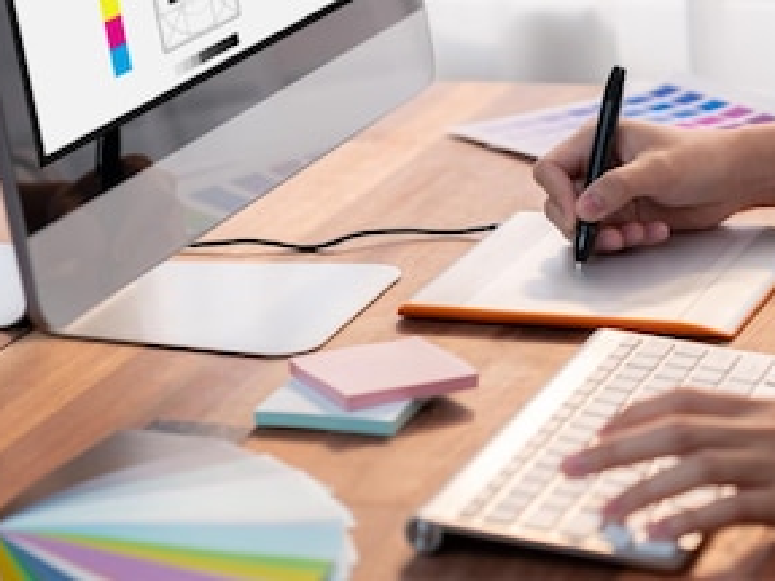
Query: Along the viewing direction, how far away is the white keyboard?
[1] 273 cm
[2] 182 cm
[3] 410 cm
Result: [2] 182 cm
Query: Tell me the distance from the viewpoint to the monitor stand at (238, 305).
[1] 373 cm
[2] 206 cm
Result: [2] 206 cm
